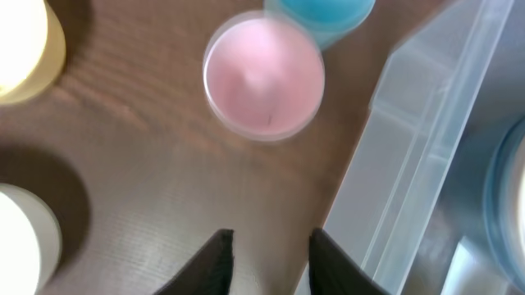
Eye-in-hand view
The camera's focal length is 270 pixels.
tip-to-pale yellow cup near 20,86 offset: 167 millimeters left, 31 millimeters up, 110 millimeters forward
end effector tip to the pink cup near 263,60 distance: 142 millimeters
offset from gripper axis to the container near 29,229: 156 millimeters left, 54 millimeters down
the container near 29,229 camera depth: 176 millimeters
